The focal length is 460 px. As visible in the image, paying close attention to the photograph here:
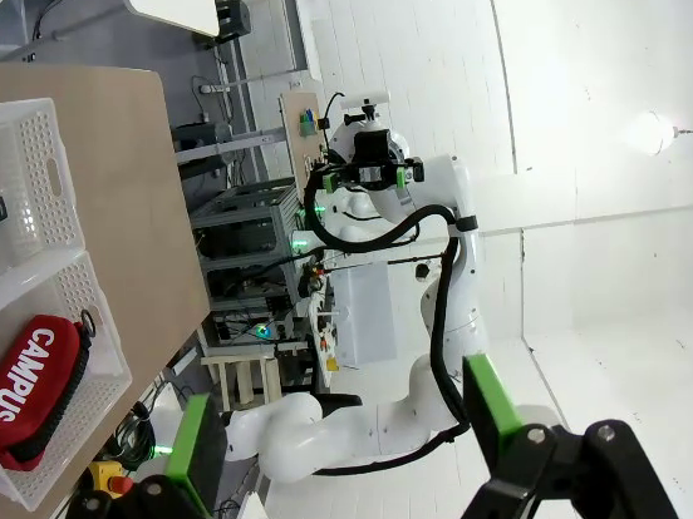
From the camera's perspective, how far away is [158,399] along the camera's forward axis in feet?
3.259

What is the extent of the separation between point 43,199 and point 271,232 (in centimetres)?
230.6

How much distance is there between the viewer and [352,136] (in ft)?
2.216

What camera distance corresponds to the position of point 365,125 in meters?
0.671

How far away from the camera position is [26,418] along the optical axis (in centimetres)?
39.0

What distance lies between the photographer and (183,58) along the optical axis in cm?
300.9

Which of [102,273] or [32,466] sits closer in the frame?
[32,466]

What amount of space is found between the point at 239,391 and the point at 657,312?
4694 mm

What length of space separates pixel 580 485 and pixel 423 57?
172.18 inches

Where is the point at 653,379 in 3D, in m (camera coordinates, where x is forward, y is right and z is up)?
(3.590, 2.963, -1.153)

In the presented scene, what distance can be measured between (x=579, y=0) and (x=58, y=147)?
15.284 feet

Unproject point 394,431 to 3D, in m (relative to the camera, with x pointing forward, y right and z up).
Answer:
(0.867, 0.099, -0.345)

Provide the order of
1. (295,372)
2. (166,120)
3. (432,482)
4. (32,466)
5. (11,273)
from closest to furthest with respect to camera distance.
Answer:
1. (32,466)
2. (11,273)
3. (166,120)
4. (432,482)
5. (295,372)

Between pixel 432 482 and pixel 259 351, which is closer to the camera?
pixel 259 351

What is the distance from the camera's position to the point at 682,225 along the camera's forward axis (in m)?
4.120

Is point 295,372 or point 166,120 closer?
point 166,120

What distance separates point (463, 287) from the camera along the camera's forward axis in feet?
2.566

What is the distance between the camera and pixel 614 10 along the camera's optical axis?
137.10 inches

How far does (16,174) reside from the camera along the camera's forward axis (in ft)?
1.622

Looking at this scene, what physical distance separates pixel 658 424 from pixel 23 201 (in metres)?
4.299

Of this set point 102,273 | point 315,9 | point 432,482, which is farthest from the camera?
point 315,9

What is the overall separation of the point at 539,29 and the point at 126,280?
14.161ft

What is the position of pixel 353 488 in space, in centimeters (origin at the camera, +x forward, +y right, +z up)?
(325.8, 6.7, -178.7)
